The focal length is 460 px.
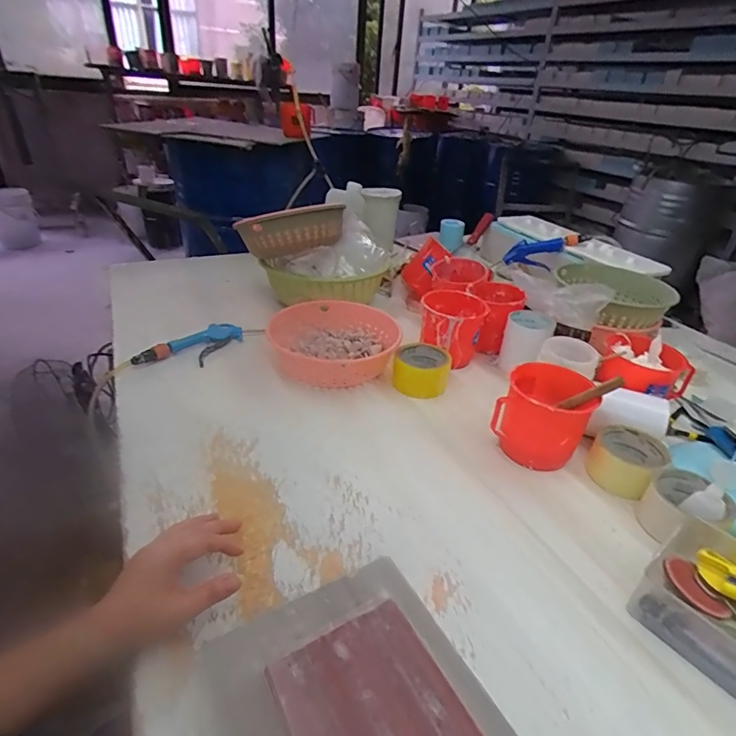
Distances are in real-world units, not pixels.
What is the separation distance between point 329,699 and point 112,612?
0.196 metres

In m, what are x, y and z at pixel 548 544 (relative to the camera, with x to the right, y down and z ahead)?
(0.209, 0.204, 0.527)

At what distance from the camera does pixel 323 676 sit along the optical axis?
35.9 centimetres

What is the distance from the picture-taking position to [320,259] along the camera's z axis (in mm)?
901

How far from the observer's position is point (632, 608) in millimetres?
458

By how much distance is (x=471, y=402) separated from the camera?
0.743 metres

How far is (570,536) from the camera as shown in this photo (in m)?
0.533

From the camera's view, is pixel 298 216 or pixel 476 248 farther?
pixel 476 248

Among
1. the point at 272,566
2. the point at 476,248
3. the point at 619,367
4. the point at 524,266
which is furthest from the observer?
the point at 476,248

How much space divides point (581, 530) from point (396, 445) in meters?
0.252

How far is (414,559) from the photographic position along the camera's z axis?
0.494 meters

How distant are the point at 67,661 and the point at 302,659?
181mm

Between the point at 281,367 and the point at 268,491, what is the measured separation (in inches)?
9.51

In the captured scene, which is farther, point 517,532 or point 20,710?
point 517,532

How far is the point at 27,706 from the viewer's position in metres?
0.338

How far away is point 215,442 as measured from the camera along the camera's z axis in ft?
2.062

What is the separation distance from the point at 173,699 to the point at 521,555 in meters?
0.363

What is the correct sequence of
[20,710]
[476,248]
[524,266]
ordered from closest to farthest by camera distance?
1. [20,710]
2. [524,266]
3. [476,248]

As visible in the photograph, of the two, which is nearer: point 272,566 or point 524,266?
point 272,566

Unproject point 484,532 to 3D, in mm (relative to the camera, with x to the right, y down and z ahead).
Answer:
(137, 193, 533)

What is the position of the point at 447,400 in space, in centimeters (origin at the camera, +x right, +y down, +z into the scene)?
(13.2, 5.4, 75.1)

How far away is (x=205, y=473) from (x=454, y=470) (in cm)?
32.6

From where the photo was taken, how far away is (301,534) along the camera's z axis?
1.678 ft
